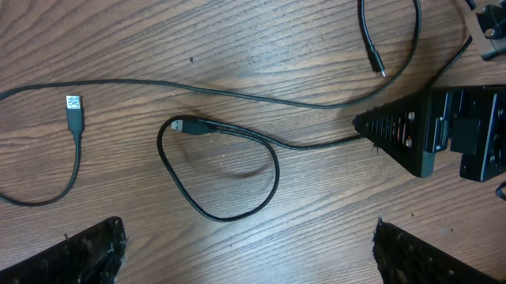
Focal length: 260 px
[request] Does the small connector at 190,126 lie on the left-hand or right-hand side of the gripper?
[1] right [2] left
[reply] 2
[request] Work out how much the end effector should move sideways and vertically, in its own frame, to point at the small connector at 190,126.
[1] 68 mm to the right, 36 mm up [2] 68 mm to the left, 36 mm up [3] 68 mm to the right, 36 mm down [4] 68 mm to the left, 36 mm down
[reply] 4
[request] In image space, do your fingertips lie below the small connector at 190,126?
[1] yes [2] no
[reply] 1
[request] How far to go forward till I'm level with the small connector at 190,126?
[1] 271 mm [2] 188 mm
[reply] 2
